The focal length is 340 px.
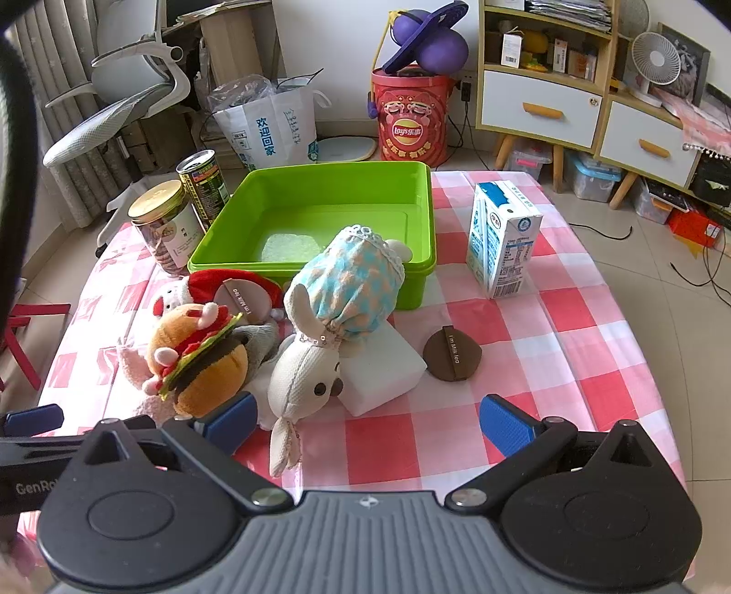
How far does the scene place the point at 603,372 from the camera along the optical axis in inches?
10.68

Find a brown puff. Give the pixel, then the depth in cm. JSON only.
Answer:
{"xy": [452, 354], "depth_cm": 29.2}

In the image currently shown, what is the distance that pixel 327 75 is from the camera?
3.644 feet

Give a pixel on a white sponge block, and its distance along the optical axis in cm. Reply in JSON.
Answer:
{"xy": [384, 370], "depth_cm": 25.3}

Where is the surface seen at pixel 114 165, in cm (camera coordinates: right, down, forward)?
(-121.3, -72.9, 117.3)

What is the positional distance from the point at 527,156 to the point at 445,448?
1.039 metres

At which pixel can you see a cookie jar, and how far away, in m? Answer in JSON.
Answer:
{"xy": [165, 229], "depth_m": 0.356}

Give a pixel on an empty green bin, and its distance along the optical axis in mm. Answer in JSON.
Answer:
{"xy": [329, 206], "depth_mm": 462}

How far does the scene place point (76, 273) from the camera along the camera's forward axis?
0.993 m

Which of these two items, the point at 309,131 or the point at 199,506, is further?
the point at 309,131

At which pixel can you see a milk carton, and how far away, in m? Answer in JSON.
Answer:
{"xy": [503, 238], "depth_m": 0.277}

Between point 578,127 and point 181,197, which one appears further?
point 578,127

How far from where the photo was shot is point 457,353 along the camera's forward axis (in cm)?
29.3

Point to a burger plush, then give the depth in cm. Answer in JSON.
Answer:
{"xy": [201, 361], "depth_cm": 19.8}

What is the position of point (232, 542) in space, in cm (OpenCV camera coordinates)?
(-2.2, 3.6, 4.2)

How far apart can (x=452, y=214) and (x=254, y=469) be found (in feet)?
1.252

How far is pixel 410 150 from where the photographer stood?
3.423 feet

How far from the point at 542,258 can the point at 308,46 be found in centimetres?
127.9

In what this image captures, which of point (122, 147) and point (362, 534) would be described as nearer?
point (362, 534)

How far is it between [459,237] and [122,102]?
1152 millimetres

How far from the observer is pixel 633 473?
0.168 feet

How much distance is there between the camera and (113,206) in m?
1.105

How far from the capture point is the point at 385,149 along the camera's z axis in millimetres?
1102
